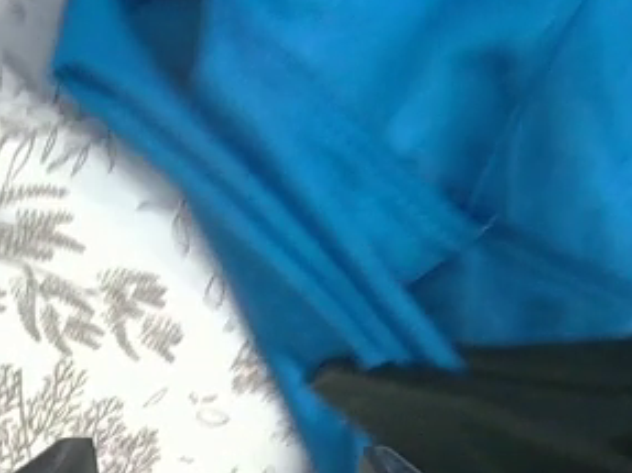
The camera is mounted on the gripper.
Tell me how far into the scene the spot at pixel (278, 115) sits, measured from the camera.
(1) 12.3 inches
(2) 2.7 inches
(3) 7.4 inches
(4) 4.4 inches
3

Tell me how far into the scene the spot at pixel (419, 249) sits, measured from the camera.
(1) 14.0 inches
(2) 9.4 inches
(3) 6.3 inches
2

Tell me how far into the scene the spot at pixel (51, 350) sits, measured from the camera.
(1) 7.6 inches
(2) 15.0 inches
1

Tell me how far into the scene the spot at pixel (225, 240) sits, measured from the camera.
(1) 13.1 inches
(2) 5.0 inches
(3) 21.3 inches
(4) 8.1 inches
4

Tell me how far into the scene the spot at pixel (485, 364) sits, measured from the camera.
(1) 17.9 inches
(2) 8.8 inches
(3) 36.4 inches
2

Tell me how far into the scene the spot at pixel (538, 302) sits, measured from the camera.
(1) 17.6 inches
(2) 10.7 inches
2

